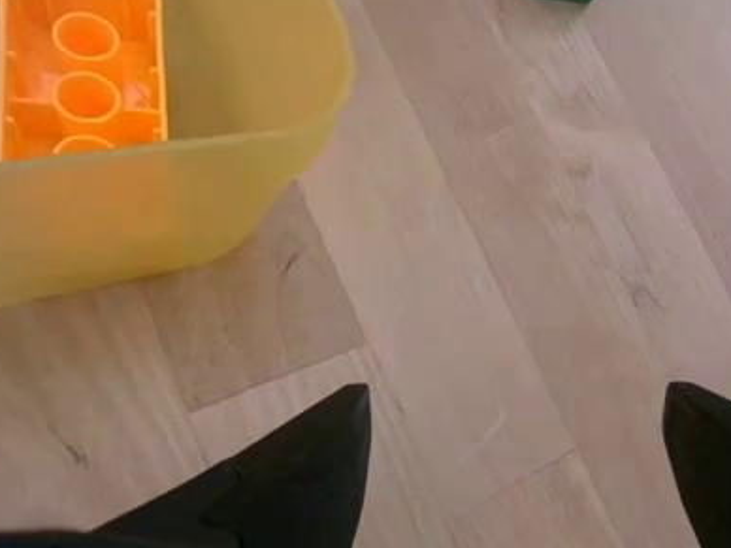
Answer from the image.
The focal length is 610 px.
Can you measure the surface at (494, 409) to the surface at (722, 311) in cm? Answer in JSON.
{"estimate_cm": 10.4}
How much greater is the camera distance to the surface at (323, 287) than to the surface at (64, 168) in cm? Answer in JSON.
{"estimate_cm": 7.5}
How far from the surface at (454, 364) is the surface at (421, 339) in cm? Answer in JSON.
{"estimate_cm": 1.2}
